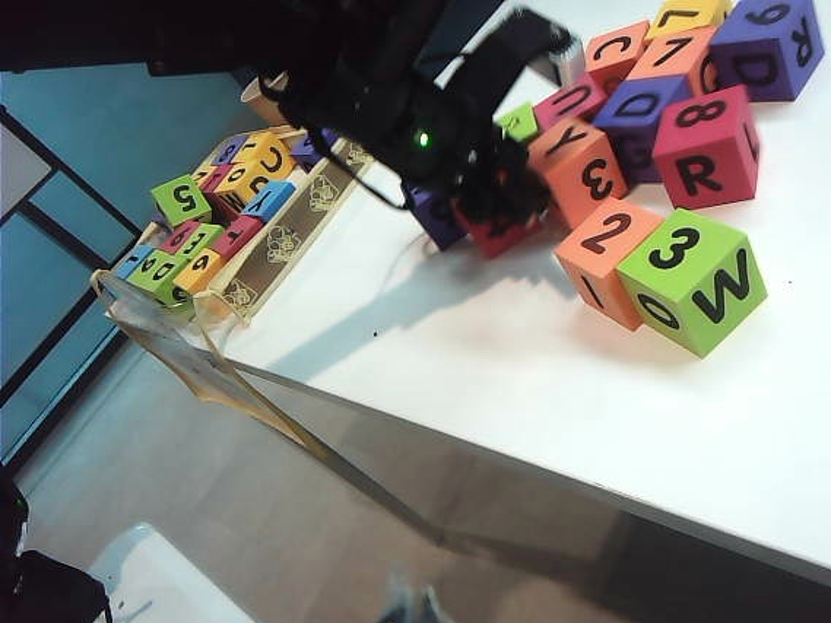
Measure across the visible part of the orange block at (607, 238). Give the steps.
Real size ≈ 6.6 cm
Edge pixels: (594, 306), (615, 199)
Size in pixels = √((615 − 594)² + (306 − 199)²) = 109 px
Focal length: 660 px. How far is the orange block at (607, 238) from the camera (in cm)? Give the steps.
Depth = focal length × real size ÷ size in pixels = 660 × 6.6 ÷ 109 = 40.0 cm
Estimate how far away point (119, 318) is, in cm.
85.4
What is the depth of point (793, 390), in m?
0.329
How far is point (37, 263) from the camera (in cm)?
246.3
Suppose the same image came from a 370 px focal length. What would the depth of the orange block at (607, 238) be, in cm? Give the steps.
Depth = focal length × real size ÷ size in pixels = 370 × 6.6 ÷ 109 = 22.4 cm
